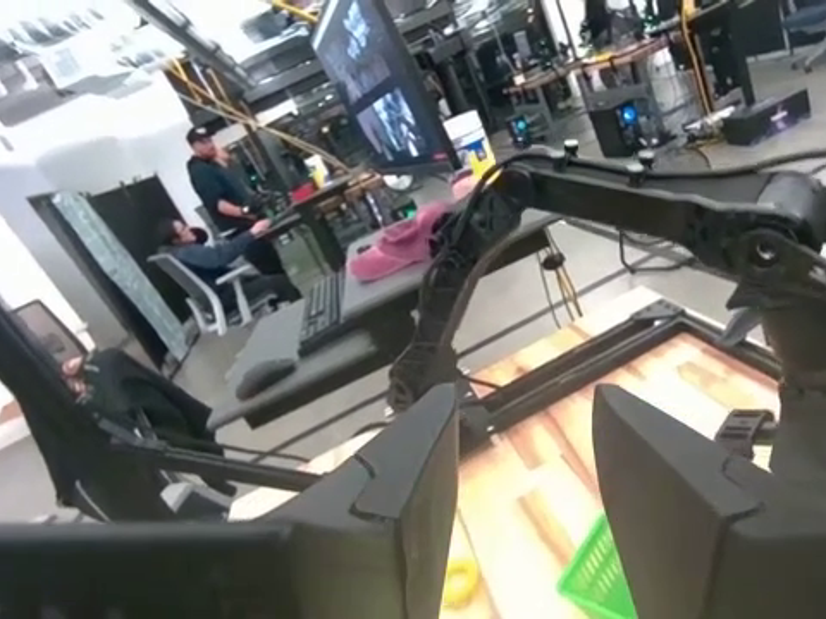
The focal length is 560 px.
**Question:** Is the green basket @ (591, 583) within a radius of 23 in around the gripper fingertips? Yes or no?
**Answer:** yes

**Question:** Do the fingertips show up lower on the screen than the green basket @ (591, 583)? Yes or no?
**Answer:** no

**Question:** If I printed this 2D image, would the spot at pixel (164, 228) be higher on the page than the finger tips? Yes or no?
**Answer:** yes

